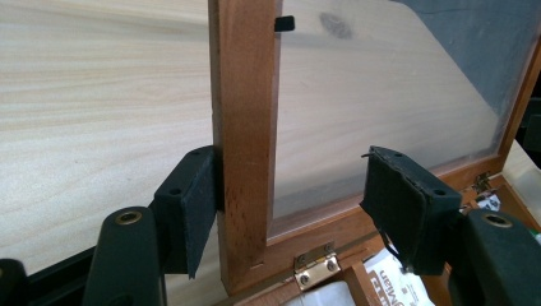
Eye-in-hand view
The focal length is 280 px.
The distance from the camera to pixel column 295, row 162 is 218 millimeters.
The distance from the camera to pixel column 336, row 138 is 251 millimeters.
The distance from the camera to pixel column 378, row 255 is 160 millimeters.
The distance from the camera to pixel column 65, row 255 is 132 millimeters.
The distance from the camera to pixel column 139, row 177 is 164 millimeters.
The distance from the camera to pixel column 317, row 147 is 236 millimeters.
